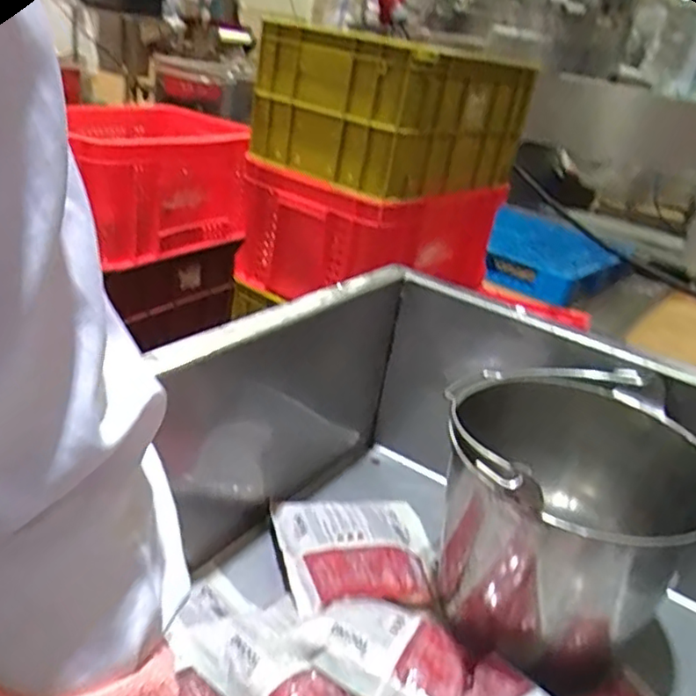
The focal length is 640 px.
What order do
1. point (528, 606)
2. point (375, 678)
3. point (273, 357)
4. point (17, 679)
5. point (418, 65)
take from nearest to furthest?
1. point (17, 679)
2. point (375, 678)
3. point (528, 606)
4. point (273, 357)
5. point (418, 65)

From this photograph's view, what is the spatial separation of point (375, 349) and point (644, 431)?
0.32 meters

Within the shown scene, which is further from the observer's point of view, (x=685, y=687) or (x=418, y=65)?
(x=418, y=65)

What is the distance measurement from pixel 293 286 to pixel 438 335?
0.58 meters

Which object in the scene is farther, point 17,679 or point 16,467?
point 17,679

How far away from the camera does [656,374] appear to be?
1.959 feet

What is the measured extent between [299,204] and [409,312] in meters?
0.53

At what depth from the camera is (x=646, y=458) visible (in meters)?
0.58

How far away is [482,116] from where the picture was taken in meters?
1.30

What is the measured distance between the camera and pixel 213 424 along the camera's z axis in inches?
27.43

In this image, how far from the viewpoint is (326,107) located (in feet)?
3.62

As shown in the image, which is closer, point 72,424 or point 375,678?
point 72,424

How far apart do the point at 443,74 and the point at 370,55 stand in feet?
0.43

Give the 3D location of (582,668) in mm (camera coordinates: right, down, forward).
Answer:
(200, 273, 542)

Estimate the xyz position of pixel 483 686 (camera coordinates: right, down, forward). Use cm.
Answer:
(10.5, 26.1, 49.1)

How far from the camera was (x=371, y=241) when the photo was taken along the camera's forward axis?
114.8 cm

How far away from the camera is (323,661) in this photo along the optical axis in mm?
479

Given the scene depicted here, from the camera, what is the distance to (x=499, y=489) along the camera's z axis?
0.45 metres

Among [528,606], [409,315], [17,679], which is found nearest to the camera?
[17,679]

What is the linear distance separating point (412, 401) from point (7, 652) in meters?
0.54

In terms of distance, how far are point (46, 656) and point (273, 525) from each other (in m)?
0.35

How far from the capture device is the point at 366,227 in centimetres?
111.1

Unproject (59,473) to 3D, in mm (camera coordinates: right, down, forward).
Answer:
(-113, 49, 249)
